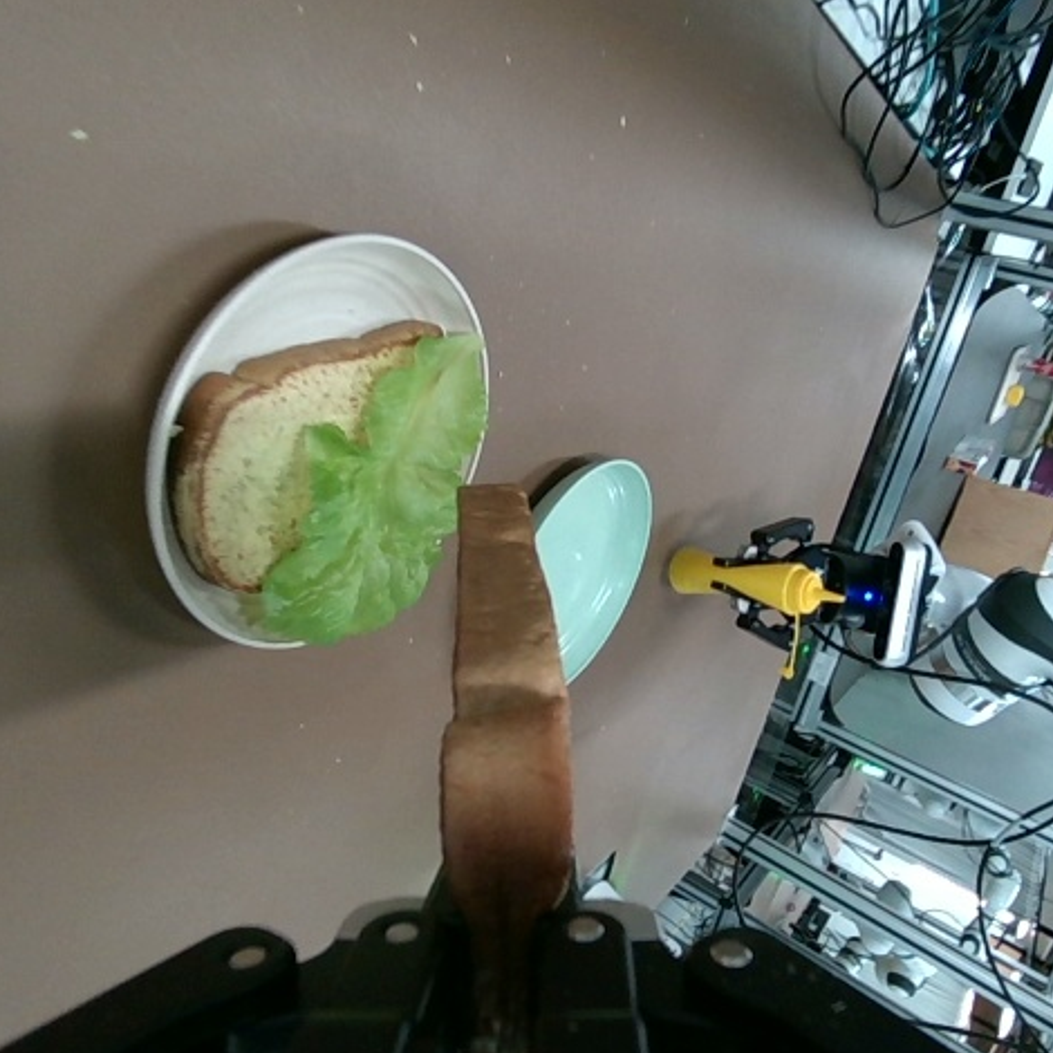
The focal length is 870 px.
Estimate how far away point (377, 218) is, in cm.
40.5
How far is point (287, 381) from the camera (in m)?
0.37
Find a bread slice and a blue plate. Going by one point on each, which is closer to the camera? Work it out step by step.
Bread slice: pixel (507, 814), depth ≈ 11.6 cm
Blue plate: pixel (592, 518), depth ≈ 69.5 cm
Depths: 11.6 < 69.5
Closer to the camera: bread slice
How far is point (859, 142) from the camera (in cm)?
91.1
